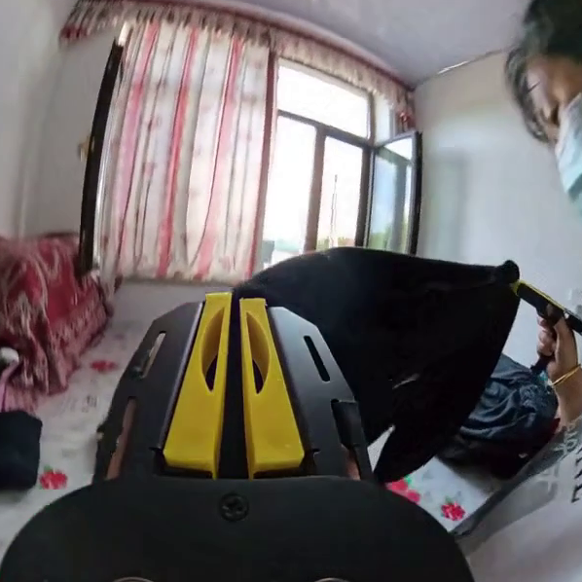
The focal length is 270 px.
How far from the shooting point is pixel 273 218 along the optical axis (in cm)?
209.5

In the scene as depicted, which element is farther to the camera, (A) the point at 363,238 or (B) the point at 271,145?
(A) the point at 363,238

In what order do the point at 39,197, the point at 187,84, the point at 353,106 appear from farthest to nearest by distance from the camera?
the point at 353,106, the point at 187,84, the point at 39,197

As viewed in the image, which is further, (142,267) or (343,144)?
(343,144)

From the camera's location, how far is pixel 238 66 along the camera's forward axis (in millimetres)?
1585

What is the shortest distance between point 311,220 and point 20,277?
206.2 centimetres

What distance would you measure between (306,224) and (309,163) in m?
0.511

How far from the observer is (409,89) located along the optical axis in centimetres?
230.5

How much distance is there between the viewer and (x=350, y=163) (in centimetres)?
238.2

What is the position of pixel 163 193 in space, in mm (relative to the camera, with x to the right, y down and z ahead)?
(-781, -621, 1512)

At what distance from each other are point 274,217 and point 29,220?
1756 millimetres

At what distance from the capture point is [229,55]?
5.016ft

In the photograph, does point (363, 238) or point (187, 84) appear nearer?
point (187, 84)

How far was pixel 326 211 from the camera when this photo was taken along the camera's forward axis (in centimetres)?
234.6

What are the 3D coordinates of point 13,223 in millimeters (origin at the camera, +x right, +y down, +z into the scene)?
(-1629, -424, 1035)

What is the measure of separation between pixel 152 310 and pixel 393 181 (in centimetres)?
231.0

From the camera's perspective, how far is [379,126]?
2.360 m

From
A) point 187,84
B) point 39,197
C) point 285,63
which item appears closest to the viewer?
point 39,197

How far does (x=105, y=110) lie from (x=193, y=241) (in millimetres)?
959

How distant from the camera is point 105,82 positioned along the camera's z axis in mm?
954

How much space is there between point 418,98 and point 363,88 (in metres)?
0.610

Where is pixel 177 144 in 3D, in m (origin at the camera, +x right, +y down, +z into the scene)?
(-0.696, -0.954, 1.504)

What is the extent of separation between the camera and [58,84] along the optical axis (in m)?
1.037
